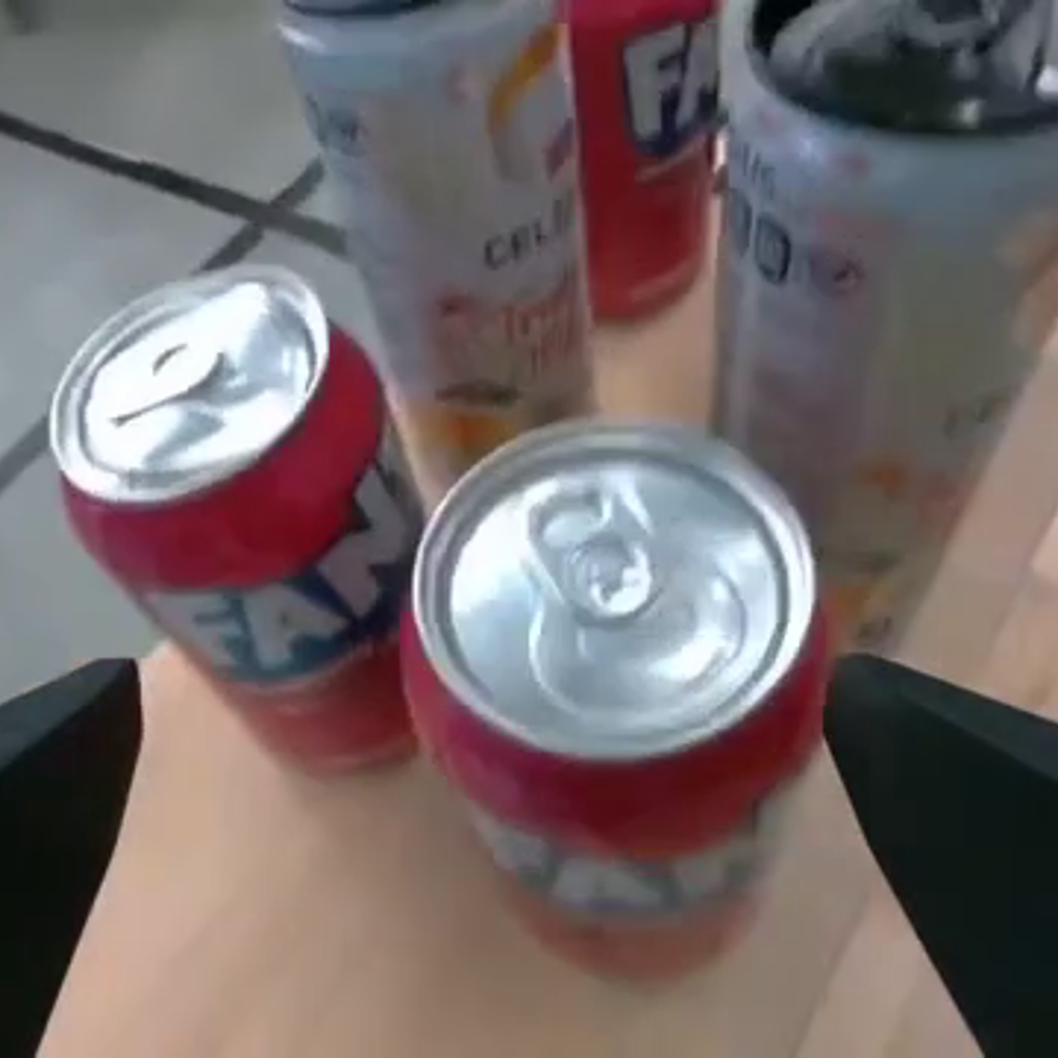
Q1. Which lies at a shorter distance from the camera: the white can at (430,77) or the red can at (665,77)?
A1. The white can is the nearer one.

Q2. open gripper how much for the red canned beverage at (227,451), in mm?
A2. About 57 millimetres, judging by the image.

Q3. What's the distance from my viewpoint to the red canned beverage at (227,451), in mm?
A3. Approximately 160 millimetres.

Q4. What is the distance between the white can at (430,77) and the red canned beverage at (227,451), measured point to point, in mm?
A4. About 79 millimetres.

